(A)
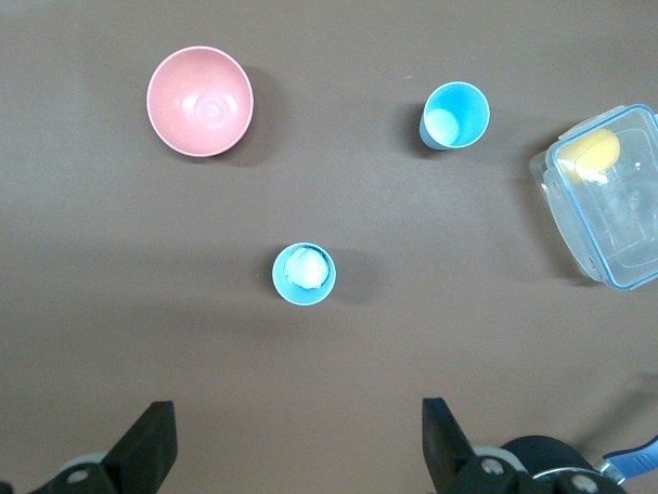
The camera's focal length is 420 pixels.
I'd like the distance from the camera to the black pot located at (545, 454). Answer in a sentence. I'd say 55.5 cm.
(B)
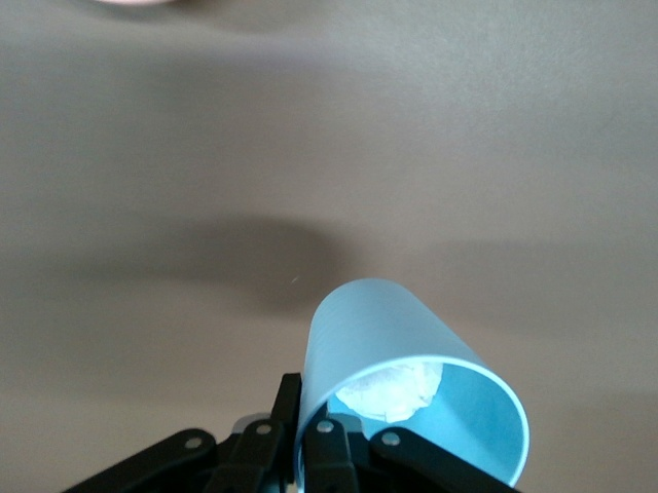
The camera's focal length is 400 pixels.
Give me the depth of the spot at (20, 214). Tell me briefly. 25.2 cm.
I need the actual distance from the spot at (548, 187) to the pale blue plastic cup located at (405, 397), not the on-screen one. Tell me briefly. Best guess: 15.9 cm.
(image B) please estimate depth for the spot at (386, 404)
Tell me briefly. 17.7 cm from the camera.
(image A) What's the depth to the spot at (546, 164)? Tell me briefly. Somewhere near 52.3 cm.
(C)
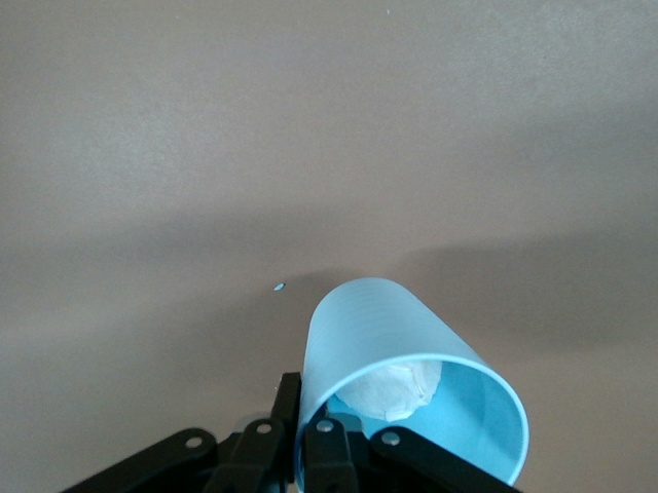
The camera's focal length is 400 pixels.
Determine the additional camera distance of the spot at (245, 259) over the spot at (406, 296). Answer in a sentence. It's 7.5 cm deeper.
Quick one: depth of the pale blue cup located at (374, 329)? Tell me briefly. Roughly 14.1 cm.
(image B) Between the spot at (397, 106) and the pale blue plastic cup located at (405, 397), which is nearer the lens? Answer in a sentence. That would be the pale blue plastic cup located at (405, 397).
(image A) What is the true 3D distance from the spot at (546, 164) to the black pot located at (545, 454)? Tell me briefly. Best guess: 38.4 cm.
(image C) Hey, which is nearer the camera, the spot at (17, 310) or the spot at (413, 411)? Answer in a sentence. The spot at (413, 411) is the nearer one.
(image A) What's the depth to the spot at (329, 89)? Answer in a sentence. I'd estimate 56.5 cm.
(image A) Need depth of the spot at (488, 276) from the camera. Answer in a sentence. Its depth is about 58.2 cm.
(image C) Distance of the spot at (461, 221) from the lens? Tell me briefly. Roughly 24.4 cm.
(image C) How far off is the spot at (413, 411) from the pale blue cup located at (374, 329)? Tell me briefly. About 6.2 cm.
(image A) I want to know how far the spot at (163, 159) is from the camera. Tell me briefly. Close to 57.7 cm.
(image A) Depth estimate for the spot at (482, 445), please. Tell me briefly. 60.4 cm from the camera.
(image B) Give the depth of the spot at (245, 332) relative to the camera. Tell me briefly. 29.1 cm or so.
